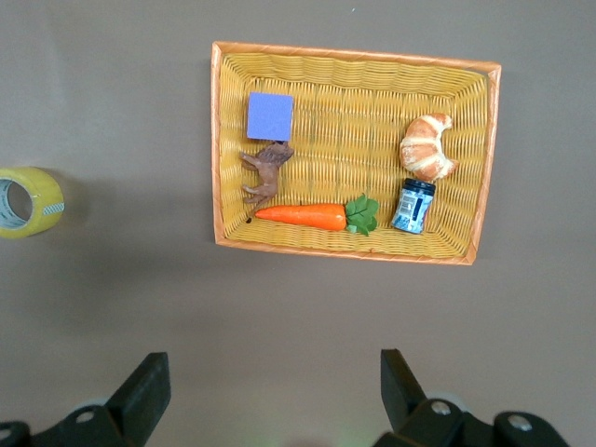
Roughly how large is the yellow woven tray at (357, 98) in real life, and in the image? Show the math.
Physical size: about 39.2 cm
Edge pixels: (213, 143), (491, 164)
Size in pixels = sqrt((491 - 213)^2 + (164 - 143)^2) = 279 px
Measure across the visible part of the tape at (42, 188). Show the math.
Physical size: about 10.4 cm
Edge pixels: (32, 168), (32, 234)
Size in pixels = 234 - 168 = 66 px
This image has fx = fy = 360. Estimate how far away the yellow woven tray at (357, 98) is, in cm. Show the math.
Depth = focal length * physical size / size in pixels = 360 * 39.2 / 279 = 50.6 cm
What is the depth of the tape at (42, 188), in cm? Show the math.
Depth = focal length * physical size / size in pixels = 360 * 10.4 / 66 = 56.7 cm
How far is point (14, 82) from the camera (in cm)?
55.3
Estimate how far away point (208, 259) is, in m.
0.604
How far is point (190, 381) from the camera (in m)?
0.649
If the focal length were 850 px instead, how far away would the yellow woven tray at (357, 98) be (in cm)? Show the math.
Depth = focal length * physical size / size in pixels = 850 * 39.2 / 279 = 119.4 cm
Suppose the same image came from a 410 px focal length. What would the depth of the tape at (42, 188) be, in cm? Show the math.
Depth = focal length * physical size / size in pixels = 410 * 10.4 / 66 = 64.6 cm
